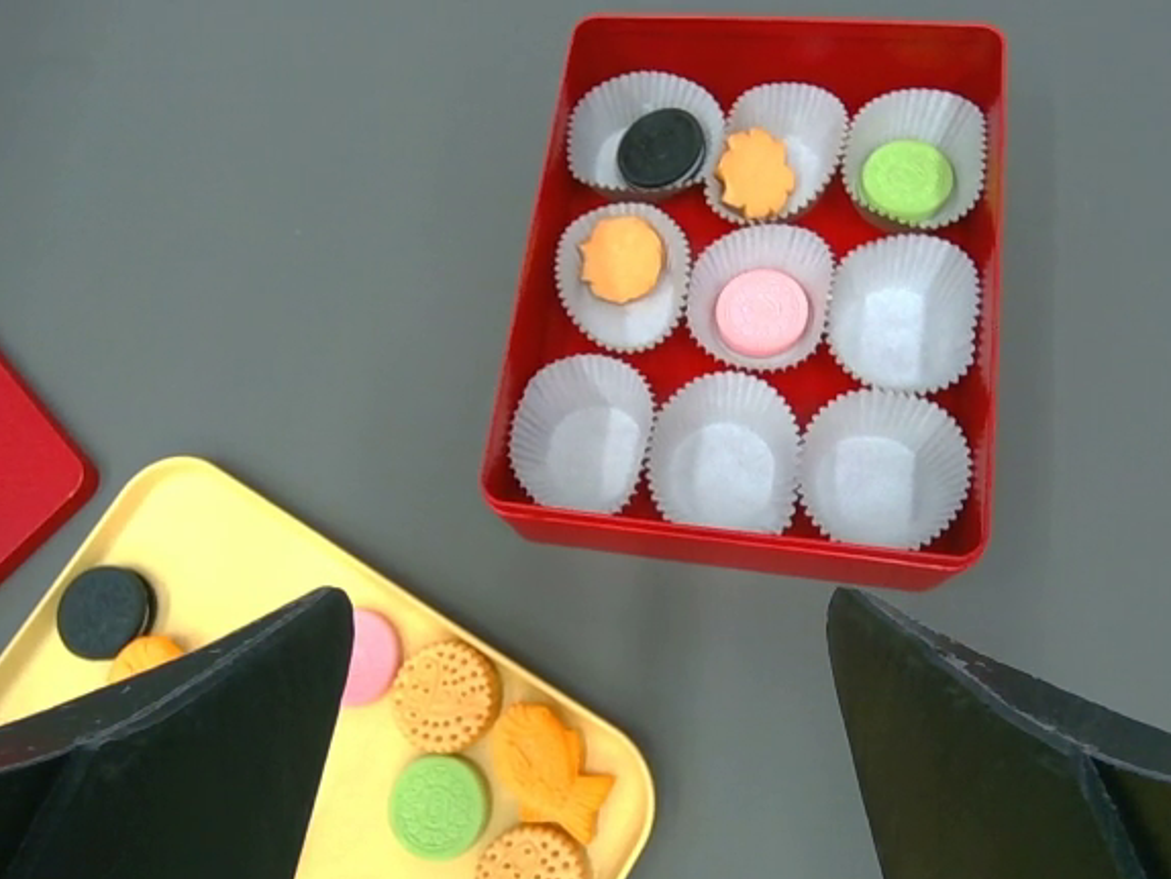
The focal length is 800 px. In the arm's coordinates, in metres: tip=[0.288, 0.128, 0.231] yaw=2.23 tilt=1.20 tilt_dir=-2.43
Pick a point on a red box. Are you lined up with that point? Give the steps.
Red box: pixel (859, 60)
Spot straight below the gripper: (662, 697)
Offset right in the image ~ 0.107 m
Offset up in the image ~ 0.297 m
Image right, in the arm's axes = (cos(yaw), sin(yaw)) = (cos(2.23), sin(2.23)) = (-0.612, 0.790)
Image up, in the arm's axes = (-sin(yaw), cos(yaw)) = (-0.790, -0.612)
Move = offset right * image right + offset up * image up = 0.107 * (-0.612, 0.790) + 0.297 * (-0.790, -0.612) = (-0.300, -0.097) m
Goal = tip + move = (0.288, 0.128) + (-0.300, -0.097) = (-0.012, 0.031) m
Length of the move = sqrt((-0.300)**2 + (-0.097)**2) = 0.315 m
Lined up (within 0.02 m)? 0.315 >= 0.02, so no
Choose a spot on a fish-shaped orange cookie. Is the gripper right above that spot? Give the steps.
Fish-shaped orange cookie: pixel (537, 753)
Spot straight below the gripper: (662, 697)
Offset right in the image ~ -0.051 m
Offset up in the image ~ -0.024 m
Image right, in the arm's axes = (cos(yaw), sin(yaw)) = (cos(2.23), sin(2.23)) = (-0.612, 0.790)
Image up, in the arm's axes = (-sin(yaw), cos(yaw)) = (-0.790, -0.612)
Move = offset right * image right + offset up * image up = -0.051 * (-0.612, 0.790) + (-0.024) * (-0.790, -0.612) = (0.050, -0.026) m
Goal = tip + move = (0.288, 0.128) + (0.050, -0.026) = (0.338, 0.102) m
Length of the move = sqrt(0.050**2 + (-0.026)**2) = 0.056 m
Lined up (within 0.02 m)? 0.056 >= 0.02, so no
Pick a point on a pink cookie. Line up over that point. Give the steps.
Pink cookie: pixel (759, 304)
Spot straight below the gripper: (662, 697)
Offset right in the image ~ 0.053 m
Offset up in the image ~ 0.183 m
Image right, in the arm's axes = (cos(yaw), sin(yaw)) = (cos(2.23), sin(2.23)) = (-0.612, 0.790)
Image up, in the arm's axes = (-sin(yaw), cos(yaw)) = (-0.790, -0.612)
Move = offset right * image right + offset up * image up = 0.053 * (-0.612, 0.790) + 0.183 * (-0.790, -0.612) = (-0.177, -0.070) m
Goal = tip + move = (0.288, 0.128) + (-0.177, -0.070) = (0.111, 0.058) m
Length of the move = sqrt((-0.177)**2 + (-0.070)**2) = 0.190 m
Lined up to begin with (within 0.02 m)? 0.190 >= 0.02, so no
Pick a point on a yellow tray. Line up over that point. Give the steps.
Yellow tray: pixel (225, 559)
Spot straight below the gripper: (662, 697)
Offset right in the image ~ -0.215 m
Offset up in the image ~ 0.068 m
Image right, in the arm's axes = (cos(yaw), sin(yaw)) = (cos(2.23), sin(2.23)) = (-0.612, 0.790)
Image up, in the arm's axes = (-sin(yaw), cos(yaw)) = (-0.790, -0.612)
Move = offset right * image right + offset up * image up = -0.215 * (-0.612, 0.790) + 0.068 * (-0.790, -0.612) = (0.078, -0.211) m
Goal = tip + move = (0.288, 0.128) + (0.078, -0.211) = (0.366, -0.083) m
Length of the move = sqrt(0.078**2 + (-0.211)**2) = 0.225 m
Lined up to begin with (within 0.02 m)? 0.225 >= 0.02, so no
